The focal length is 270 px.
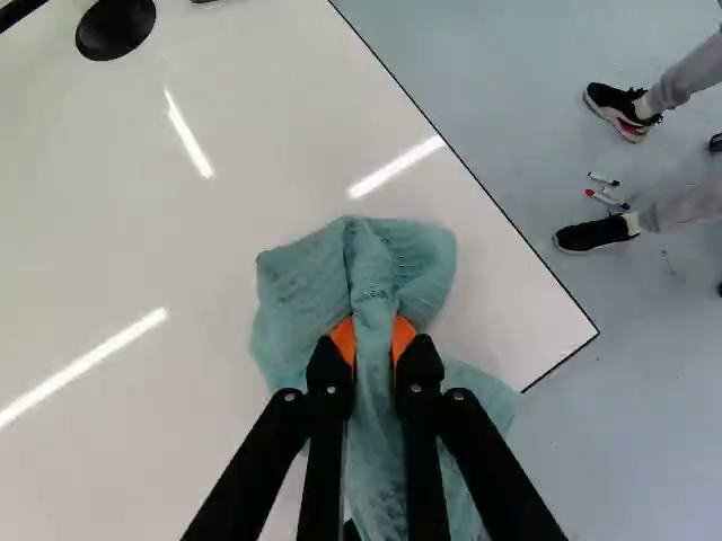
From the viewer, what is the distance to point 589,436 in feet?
3.053

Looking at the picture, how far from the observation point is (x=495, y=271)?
0.221 meters

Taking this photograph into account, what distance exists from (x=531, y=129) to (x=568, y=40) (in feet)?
1.654

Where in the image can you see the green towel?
(299, 287)

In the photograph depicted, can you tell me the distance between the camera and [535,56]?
116.4cm

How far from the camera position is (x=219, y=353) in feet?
0.701

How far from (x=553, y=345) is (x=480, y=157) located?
3.577ft

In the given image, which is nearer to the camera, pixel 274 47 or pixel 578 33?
pixel 274 47

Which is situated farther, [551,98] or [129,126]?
[551,98]

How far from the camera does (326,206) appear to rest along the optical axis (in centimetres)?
23.1

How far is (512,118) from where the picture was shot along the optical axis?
44.19 inches

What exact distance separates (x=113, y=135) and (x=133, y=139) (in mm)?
21

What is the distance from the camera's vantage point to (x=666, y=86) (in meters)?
0.893

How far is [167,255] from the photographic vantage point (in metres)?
0.226

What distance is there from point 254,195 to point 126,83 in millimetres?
177

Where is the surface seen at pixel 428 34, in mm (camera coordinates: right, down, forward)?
(252, -1096, 1183)

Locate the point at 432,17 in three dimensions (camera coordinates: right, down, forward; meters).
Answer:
(0.276, -1.187, 1.194)
